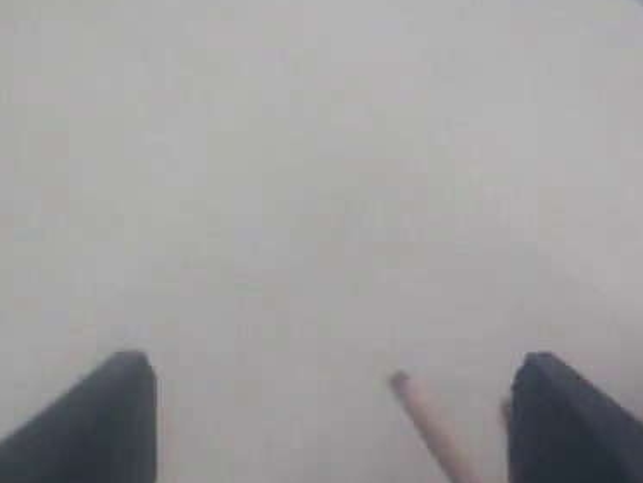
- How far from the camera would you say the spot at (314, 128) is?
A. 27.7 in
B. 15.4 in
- B
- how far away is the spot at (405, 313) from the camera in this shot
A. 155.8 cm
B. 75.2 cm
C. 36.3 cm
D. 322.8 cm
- C
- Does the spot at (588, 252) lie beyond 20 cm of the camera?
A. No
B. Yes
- B
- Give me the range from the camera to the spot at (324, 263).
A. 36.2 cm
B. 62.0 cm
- A
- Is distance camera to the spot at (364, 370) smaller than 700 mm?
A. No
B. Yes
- B
